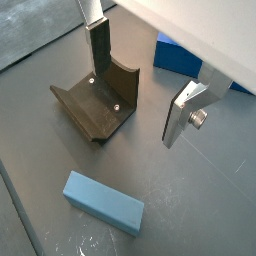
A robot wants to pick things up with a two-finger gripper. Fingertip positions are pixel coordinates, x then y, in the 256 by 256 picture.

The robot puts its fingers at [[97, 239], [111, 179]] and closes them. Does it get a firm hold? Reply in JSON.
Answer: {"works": true}

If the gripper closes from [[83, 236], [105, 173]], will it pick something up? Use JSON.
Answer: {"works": true}

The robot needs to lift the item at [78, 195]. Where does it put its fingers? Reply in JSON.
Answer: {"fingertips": [[97, 231], [111, 185]]}

